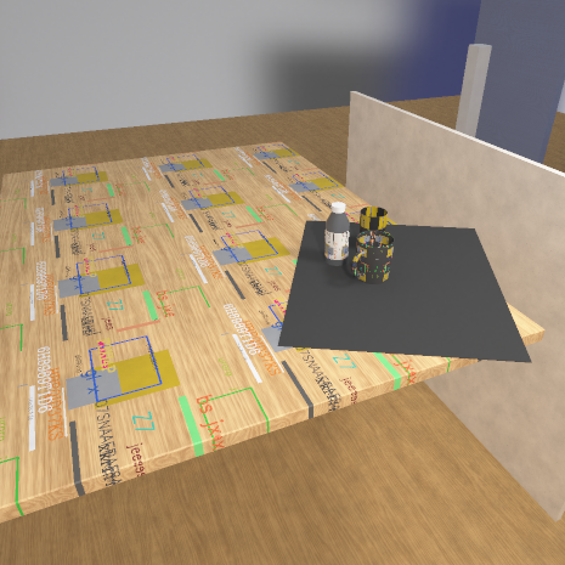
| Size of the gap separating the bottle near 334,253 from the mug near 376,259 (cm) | 3.8 |
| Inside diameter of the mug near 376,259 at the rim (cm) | 7.4 |
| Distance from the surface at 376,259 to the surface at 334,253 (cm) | 11.8 |
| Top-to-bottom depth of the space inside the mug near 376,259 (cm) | 8.4 |
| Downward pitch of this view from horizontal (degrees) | 32 |
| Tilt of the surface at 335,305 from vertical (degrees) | 90 |
